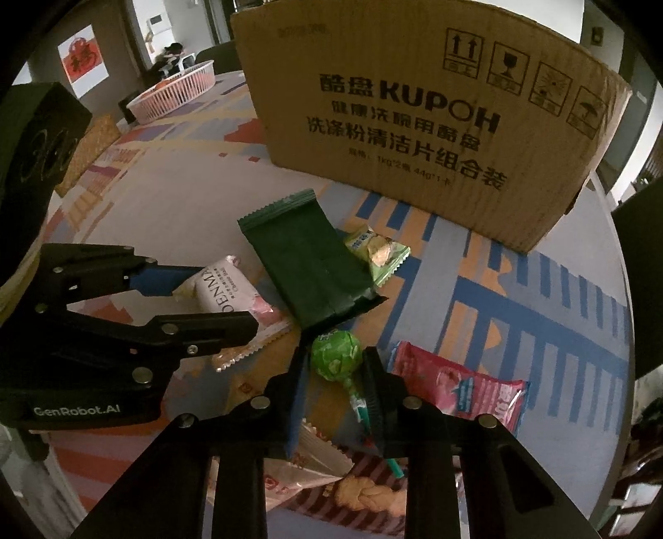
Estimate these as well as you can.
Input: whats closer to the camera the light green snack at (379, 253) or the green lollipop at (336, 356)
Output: green lollipop
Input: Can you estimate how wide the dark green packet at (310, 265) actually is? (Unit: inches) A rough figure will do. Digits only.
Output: 2
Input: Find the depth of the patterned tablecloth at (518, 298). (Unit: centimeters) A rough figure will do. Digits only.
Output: 14
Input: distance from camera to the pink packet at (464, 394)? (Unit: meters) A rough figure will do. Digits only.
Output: 0.10
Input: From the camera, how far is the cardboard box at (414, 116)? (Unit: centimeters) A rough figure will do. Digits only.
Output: 11
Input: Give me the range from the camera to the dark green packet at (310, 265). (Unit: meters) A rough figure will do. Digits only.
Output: 0.14
